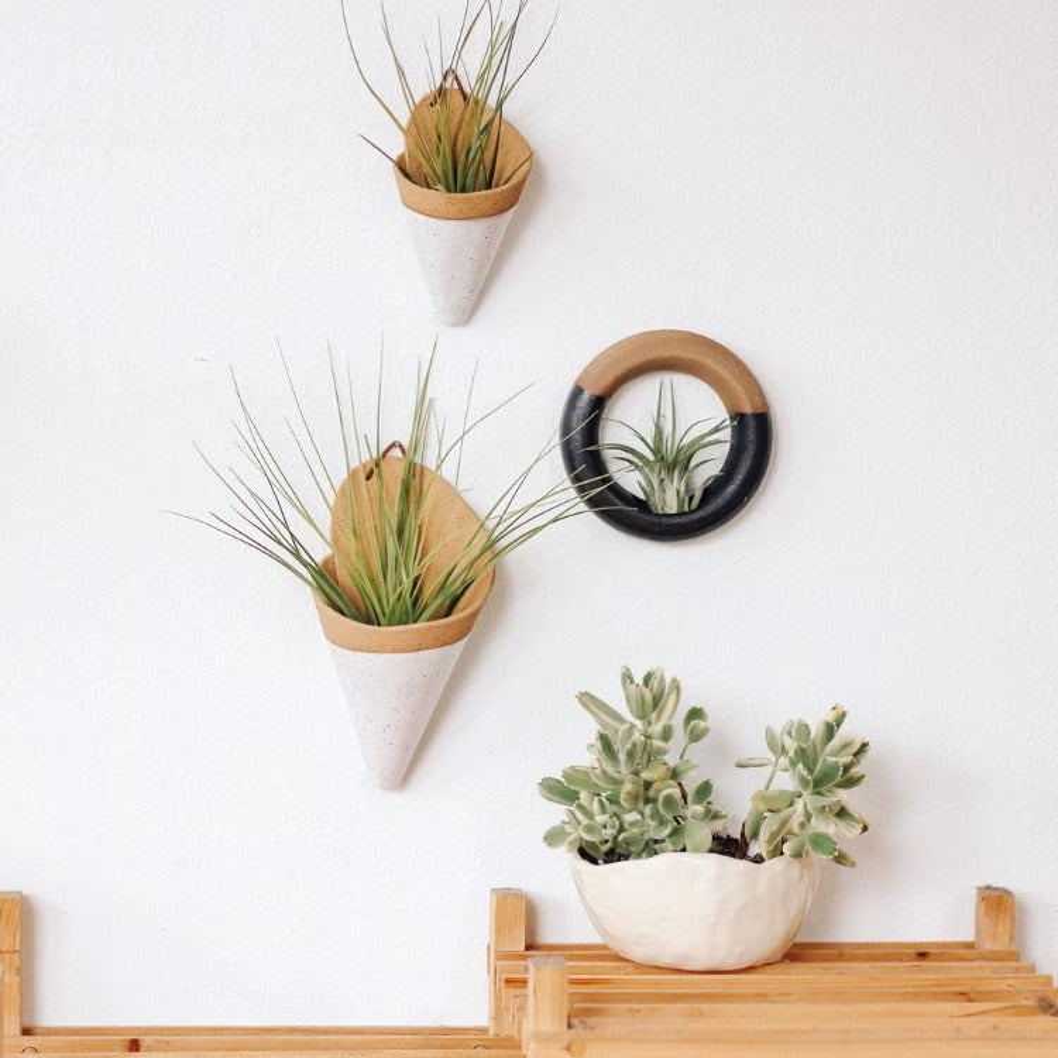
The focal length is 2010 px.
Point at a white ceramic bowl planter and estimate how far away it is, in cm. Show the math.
Location: (697, 909)
Endpoints: (584, 906), (807, 909)
Size in the image = √((807 − 584)² + (909 − 906)²) = 223 px
Actual size ≈ 14.1 cm
Depth = focal length × actual size / size in the image = 2010 × 14.1 / 223 = 127.1 cm
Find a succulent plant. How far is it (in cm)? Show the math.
Location: (689, 816)
Endpoints: (545, 779), (858, 785)
Size in the image = √((858 − 545)² + (785 − 779)²) = 313 px
Actual size ≈ 20.0 cm
Depth = focal length × actual size / size in the image = 2010 × 20.0 / 313 = 128.4 cm
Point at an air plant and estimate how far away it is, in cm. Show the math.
Location: (390, 511)
Endpoints: (206, 463), (570, 517)
Size in the image = √((570 − 206)² + (517 − 463)²) = 368 px
Actual size ≈ 24.5 cm
Depth = focal length × actual size / size in the image = 2010 × 24.5 / 368 = 133.8 cm
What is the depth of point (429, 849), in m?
1.360
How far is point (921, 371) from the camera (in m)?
1.390
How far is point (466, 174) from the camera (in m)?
1.314
